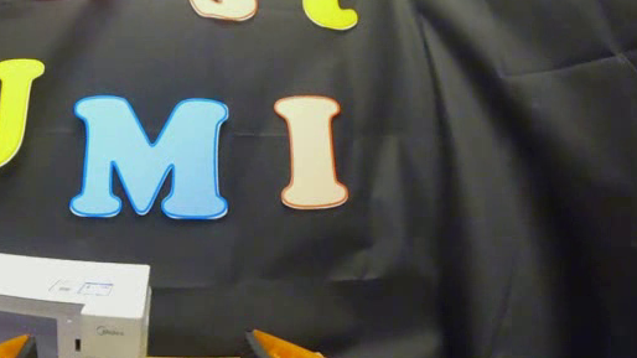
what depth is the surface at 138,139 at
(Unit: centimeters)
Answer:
About 79.0 centimeters from the camera.
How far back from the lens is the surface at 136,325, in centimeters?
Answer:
It's about 41.7 centimeters away.
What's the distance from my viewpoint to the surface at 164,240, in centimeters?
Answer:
The surface at 164,240 sits about 79.3 centimeters away.
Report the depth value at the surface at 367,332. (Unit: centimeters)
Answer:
The surface at 367,332 sits about 94.4 centimeters away.
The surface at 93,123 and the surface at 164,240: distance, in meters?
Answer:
Somewhere around 0.338 meters.
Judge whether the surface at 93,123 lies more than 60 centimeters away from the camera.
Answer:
Yes
